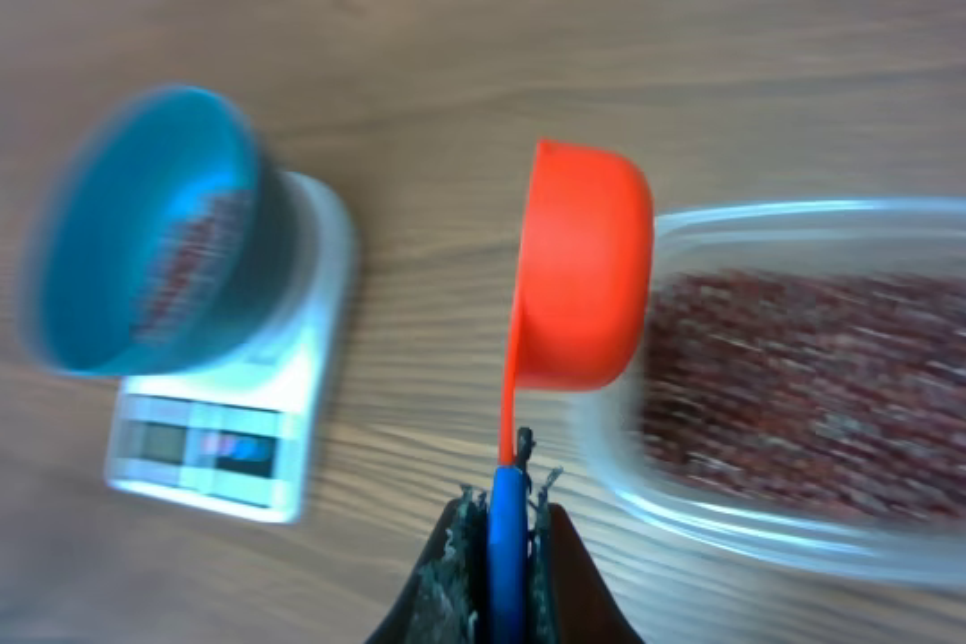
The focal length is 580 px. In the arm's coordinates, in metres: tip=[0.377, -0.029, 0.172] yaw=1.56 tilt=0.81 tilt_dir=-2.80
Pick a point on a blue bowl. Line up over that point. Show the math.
Blue bowl: at (174, 158)
Going straight down, the gripper lands at: (523, 532)
Offset right in the image: about -0.288 m
Offset up in the image: about 0.216 m
Image right, in the arm's axes = (cos(yaw), sin(yaw)) = (cos(1.56), sin(1.56)) = (0.011, 1.000)
Image up, in the arm's axes = (-sin(yaw), cos(yaw)) = (-1.000, 0.011)
Move = offset right * image right + offset up * image up = -0.288 * (0.011, 1.000) + 0.216 * (-1.000, 0.011) = (-0.219, -0.286) m
New position = tip + move = (0.377, -0.029) + (-0.219, -0.286) = (0.158, -0.315) m
Distance to move = sqrt((-0.219)^2 + (-0.286)^2) = 0.360 m
Lined up to begin with (within 0.02 m)? 0.360 >= 0.02, so no
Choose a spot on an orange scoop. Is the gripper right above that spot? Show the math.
Orange scoop: at (587, 226)
Going straight down, the gripper lands at: (523, 532)
Offset right in the image: about 0.008 m
Offset up in the image: about 0.062 m
Image right, in the arm's axes = (cos(yaw), sin(yaw)) = (cos(1.56), sin(1.56)) = (0.011, 1.000)
Image up, in the arm's axes = (-sin(yaw), cos(yaw)) = (-1.000, 0.011)
Move = offset right * image right + offset up * image up = 0.008 * (0.011, 1.000) + 0.062 * (-1.000, 0.011) = (-0.062, 0.009) m
New position = tip + move = (0.377, -0.029) + (-0.062, 0.009) = (0.315, -0.020) m
Distance to move = sqrt((-0.062)^2 + 0.009^2) = 0.063 m
Lined up (within 0.02 m)? 0.063 >= 0.02, so no
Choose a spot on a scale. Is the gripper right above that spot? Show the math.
Scale: at (210, 446)
Going straight down, the gripper lands at: (523, 532)
Offset right in the image: about -0.273 m
Offset up in the image: about 0.039 m
Image right, in the arm's axes = (cos(yaw), sin(yaw)) = (cos(1.56), sin(1.56)) = (0.011, 1.000)
Image up, in the arm's axes = (-sin(yaw), cos(yaw)) = (-1.000, 0.011)
Move = offset right * image right + offset up * image up = -0.273 * (0.011, 1.000) + 0.039 * (-1.000, 0.011) = (-0.042, -0.273) m
New position = tip + move = (0.377, -0.029) + (-0.042, -0.273) = (0.335, -0.302) m
Distance to move = sqrt((-0.042)^2 + (-0.273)^2) = 0.276 m
Lined up (within 0.02 m)? 0.276 >= 0.02, so no
